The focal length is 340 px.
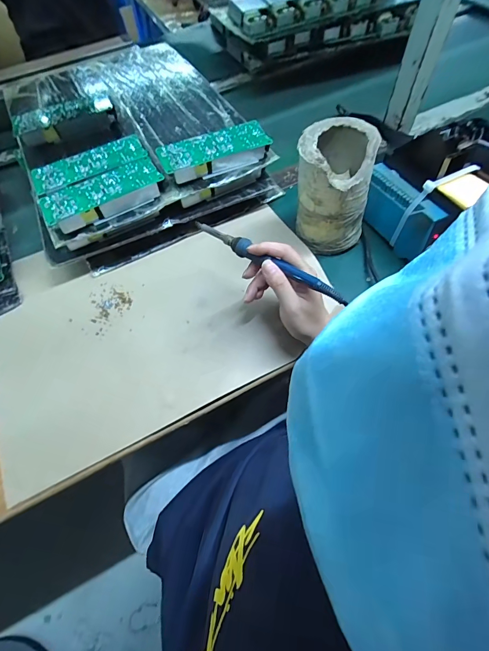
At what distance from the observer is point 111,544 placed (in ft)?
3.021

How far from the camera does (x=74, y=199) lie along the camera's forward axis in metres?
0.461

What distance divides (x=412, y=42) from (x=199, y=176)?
1.391ft

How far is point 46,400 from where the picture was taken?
44.5cm

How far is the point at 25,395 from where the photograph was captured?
0.446 m

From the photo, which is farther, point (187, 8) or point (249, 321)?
point (187, 8)

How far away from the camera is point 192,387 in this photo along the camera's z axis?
0.436 metres

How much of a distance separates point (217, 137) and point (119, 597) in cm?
114.1

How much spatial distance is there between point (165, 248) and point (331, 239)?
25.9cm

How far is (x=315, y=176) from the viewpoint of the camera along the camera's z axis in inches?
16.69

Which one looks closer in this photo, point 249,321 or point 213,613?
point 213,613

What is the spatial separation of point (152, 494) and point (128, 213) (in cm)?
42.7

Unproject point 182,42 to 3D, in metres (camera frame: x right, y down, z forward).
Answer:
(-0.184, -0.841, 1.016)

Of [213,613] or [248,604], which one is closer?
[248,604]

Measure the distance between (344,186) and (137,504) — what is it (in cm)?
56.0

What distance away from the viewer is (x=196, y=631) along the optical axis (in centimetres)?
23.8

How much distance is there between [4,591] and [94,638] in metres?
0.262

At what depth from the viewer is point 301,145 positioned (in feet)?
1.417

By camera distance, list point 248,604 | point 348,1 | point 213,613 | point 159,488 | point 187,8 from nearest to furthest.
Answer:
point 248,604, point 213,613, point 159,488, point 348,1, point 187,8

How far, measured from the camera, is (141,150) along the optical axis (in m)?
0.503

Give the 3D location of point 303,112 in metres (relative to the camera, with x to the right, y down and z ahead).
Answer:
(0.132, -0.481, 0.770)

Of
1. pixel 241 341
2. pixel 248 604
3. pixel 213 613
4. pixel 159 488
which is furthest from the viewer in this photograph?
pixel 159 488

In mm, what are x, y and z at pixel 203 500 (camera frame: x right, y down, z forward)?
(-55, 236, 461)
